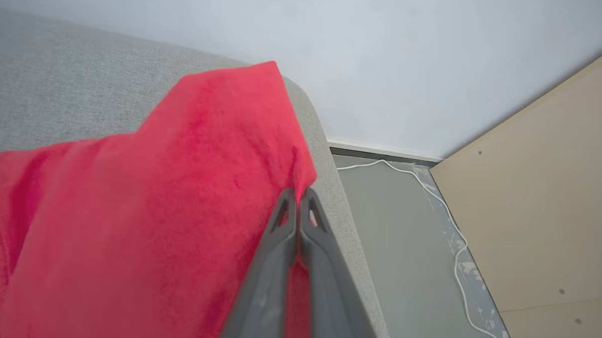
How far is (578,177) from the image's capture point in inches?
22.52

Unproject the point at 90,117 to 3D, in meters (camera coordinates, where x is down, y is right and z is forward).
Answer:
(-0.043, -0.176, 0.202)

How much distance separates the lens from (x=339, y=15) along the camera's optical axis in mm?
414

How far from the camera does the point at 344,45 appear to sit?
1.529 ft

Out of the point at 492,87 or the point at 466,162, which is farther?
the point at 466,162

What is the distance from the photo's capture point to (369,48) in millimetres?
479

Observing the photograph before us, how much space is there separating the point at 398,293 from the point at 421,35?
600 millimetres

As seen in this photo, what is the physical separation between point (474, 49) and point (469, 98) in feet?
0.583

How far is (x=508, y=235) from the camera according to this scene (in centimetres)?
72.5

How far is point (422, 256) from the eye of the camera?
28.63 inches

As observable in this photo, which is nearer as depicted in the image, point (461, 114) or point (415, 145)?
point (461, 114)

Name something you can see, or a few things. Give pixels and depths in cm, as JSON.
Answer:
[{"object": "floor", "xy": [386, 230], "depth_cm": 72.7}]

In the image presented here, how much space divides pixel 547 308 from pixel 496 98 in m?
0.598

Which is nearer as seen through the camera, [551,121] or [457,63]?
[457,63]

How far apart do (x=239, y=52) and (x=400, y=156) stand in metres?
0.629

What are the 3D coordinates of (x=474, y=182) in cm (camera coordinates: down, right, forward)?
(4.6, 59.4, 82.1)

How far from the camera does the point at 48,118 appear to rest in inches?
7.34

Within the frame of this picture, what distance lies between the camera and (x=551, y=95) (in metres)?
0.633
